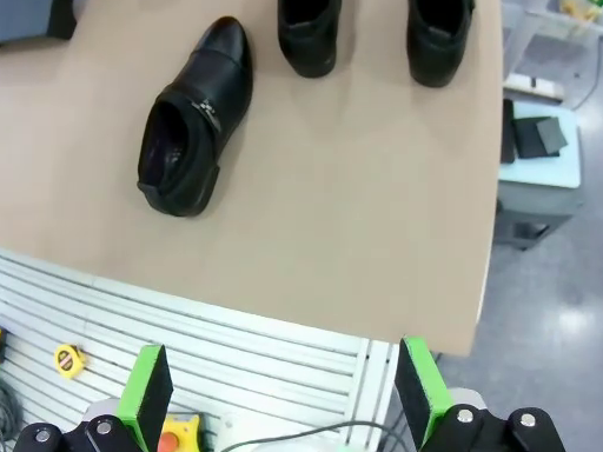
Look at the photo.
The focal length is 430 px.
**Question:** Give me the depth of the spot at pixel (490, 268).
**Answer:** Around 50.2 inches.

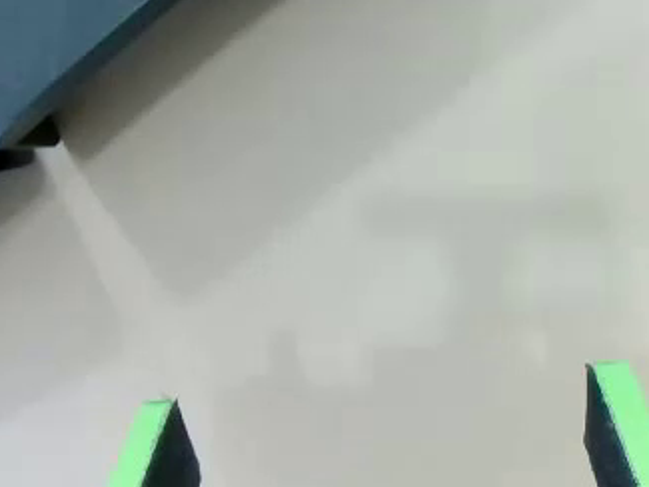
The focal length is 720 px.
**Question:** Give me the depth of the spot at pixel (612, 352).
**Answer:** Around 9.1 inches.

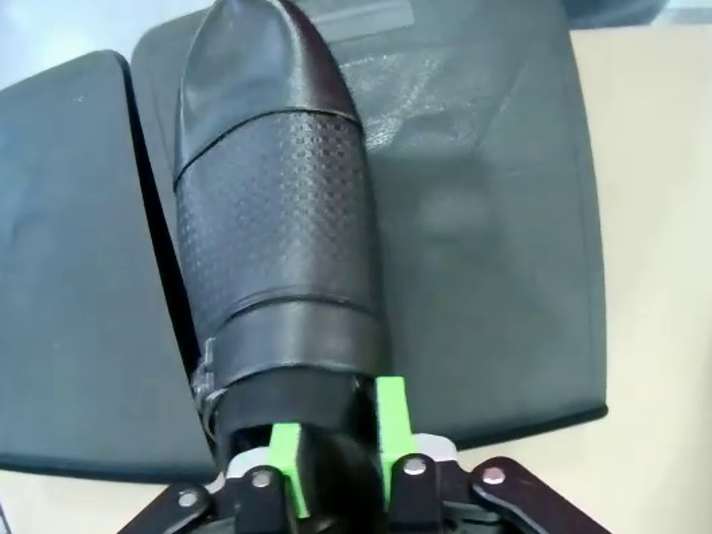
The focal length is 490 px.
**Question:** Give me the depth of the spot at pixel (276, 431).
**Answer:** Around 5.0 inches.

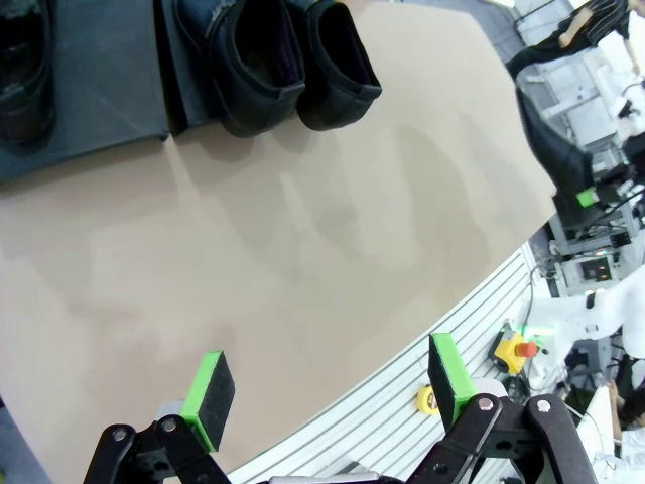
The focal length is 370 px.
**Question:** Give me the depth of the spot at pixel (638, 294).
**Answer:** Around 23.7 inches.

